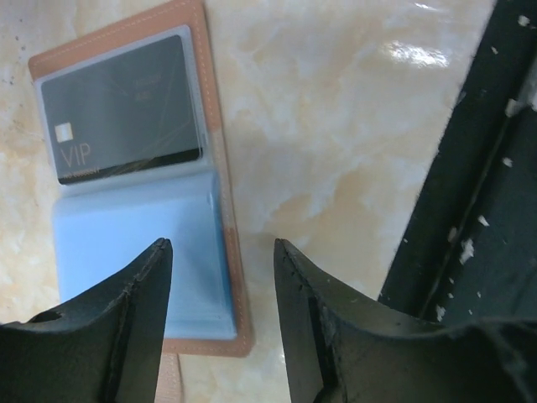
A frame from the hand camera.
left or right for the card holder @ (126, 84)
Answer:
In this image, the card holder @ (126, 84) sits on the gripper's left.
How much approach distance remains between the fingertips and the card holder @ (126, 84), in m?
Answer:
Counting only the direction the gripper points, the card holder @ (126, 84) is ahead of the jaw tips by 0.066 metres.
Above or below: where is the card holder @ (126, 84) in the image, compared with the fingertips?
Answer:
In the image, the card holder @ (126, 84) is above the fingertips.
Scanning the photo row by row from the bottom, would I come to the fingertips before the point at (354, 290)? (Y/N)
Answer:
N.
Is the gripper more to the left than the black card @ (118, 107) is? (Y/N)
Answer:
N.
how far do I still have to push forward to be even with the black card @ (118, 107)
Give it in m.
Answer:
In the pointing direction, the distance still to close between the jaws and the black card @ (118, 107) is 0.061 metres.
